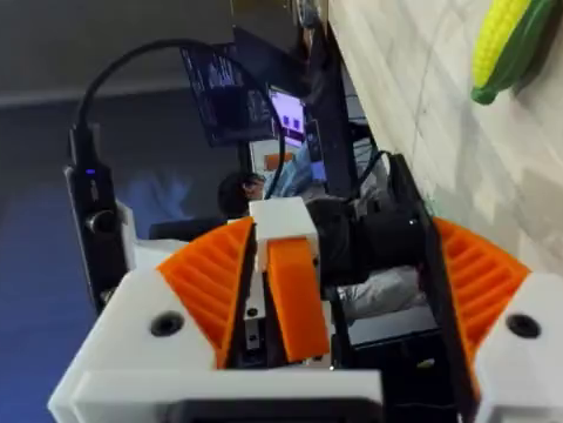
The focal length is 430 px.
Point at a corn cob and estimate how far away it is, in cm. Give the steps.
Location: (517, 42)
Opposite edges: (477, 35), (532, 58)
Size in pixels = sqrt((532 - 477)^2 + (58 - 35)^2) = 60 px
Real size: about 3.3 cm
Depth = focal length * real size / size in pixels = 430 * 3.3 / 60 = 23.6 cm
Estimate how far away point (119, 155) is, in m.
2.338
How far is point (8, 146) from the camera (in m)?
2.315
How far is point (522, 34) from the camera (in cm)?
22.9
